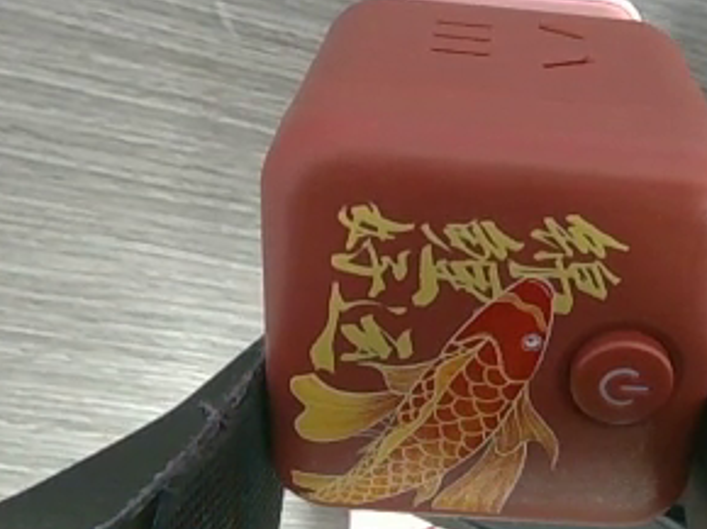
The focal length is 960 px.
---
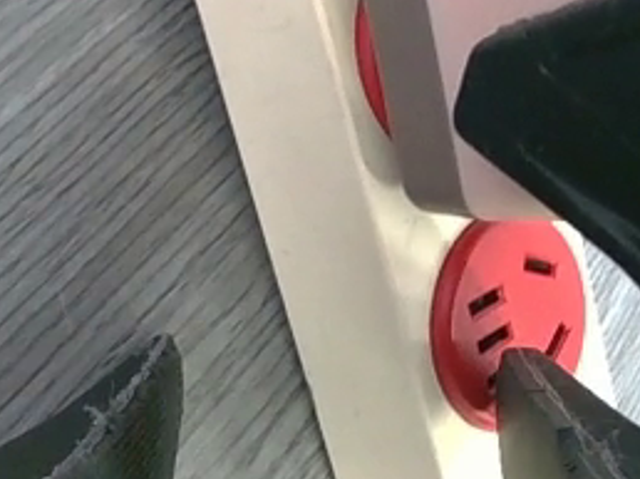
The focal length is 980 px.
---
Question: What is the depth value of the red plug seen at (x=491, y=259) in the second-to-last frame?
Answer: 10.5 centimetres

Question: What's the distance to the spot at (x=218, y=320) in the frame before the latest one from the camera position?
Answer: 27.0 centimetres

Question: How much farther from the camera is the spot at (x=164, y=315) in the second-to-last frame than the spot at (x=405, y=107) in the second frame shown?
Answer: 13.9 centimetres

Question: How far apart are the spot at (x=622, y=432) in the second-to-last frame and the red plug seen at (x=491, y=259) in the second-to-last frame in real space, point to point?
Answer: 2.8 centimetres

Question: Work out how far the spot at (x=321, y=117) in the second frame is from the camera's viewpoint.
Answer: 13.9 centimetres

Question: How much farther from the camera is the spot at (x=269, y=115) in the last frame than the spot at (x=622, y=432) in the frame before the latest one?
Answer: 3.5 centimetres

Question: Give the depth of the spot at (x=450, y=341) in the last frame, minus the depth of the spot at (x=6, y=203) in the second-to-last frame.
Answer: -11.1 centimetres

